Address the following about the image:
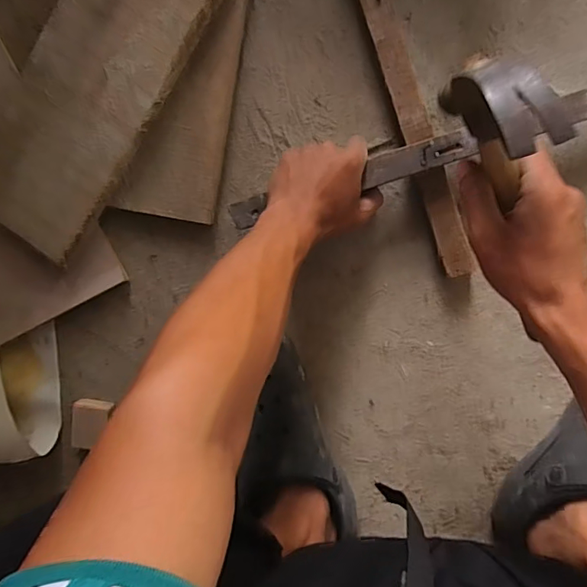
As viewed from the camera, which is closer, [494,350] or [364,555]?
[364,555]

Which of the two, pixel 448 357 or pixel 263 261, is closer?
pixel 263 261

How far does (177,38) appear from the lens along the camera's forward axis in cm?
46.4

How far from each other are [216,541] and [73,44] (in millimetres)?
493

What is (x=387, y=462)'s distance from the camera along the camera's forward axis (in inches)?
21.69

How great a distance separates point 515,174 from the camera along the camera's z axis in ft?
1.017

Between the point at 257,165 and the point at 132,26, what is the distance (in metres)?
0.187

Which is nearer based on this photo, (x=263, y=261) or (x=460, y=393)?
(x=263, y=261)

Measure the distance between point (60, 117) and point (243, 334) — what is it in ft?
1.250

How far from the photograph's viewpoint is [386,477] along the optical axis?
55.3 centimetres

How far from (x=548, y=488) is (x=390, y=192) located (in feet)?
1.131

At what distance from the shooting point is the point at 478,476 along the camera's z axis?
1.798ft

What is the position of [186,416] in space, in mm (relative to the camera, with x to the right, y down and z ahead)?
(-49, 56, 219)

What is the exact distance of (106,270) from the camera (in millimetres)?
533

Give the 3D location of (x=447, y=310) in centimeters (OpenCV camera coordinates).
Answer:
(17.3, 1.9, 51.8)

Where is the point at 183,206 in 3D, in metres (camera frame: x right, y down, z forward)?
(-0.121, -0.097, 0.507)

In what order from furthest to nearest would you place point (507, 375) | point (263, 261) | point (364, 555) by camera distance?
point (507, 375) > point (364, 555) > point (263, 261)

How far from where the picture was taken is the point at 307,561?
0.390m

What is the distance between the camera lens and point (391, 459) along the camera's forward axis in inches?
21.67

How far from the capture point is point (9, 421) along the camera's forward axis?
53.6 cm

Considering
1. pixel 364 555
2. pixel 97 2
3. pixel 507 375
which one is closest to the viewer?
pixel 364 555

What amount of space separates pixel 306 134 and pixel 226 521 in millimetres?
401

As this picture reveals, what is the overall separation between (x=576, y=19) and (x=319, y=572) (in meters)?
0.575
